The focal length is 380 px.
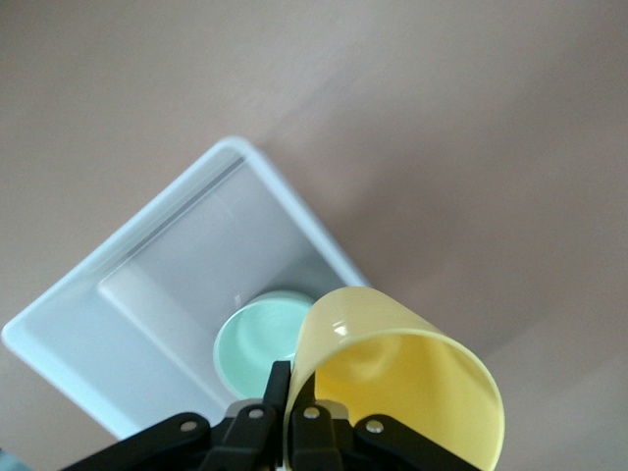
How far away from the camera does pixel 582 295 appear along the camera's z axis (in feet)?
1.30

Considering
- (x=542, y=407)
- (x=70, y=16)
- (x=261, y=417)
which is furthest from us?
(x=542, y=407)

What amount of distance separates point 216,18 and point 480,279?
35.0cm

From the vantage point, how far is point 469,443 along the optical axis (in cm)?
14.9

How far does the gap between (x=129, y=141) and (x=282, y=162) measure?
0.14m

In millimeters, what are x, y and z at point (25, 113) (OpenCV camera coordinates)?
(-265, -115, 342)

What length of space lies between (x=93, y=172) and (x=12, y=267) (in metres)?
0.14

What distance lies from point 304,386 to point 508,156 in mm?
316

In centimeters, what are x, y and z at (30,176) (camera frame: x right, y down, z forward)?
(-27.1, -6.0, 35.7)

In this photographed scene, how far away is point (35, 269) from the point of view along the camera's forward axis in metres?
0.38

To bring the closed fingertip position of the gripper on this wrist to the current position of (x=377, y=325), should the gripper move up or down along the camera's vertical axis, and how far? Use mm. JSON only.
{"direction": "up", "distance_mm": 30}

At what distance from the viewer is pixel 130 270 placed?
383mm

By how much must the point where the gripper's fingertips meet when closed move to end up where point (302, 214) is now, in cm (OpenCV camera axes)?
(-0.3, -8.5, 17.8)

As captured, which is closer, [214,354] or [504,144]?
[504,144]

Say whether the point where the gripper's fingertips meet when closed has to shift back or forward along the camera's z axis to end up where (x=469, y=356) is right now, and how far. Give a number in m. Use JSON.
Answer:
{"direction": "back", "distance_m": 0.022}

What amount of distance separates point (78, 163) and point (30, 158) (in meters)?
0.04

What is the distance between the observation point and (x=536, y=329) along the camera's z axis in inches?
16.02

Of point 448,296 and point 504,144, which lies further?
point 448,296

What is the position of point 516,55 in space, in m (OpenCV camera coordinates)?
(0.176, -0.163, 0.332)

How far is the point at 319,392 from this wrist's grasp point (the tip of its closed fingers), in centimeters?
4.1

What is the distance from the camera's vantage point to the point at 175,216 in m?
0.37

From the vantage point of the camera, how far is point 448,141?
0.35 m

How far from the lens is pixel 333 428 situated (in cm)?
11.2

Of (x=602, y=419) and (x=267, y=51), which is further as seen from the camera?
(x=602, y=419)

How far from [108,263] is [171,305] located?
0.261 ft

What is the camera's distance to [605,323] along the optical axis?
405 mm

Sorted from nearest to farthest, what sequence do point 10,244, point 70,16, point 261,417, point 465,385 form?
point 261,417, point 465,385, point 70,16, point 10,244
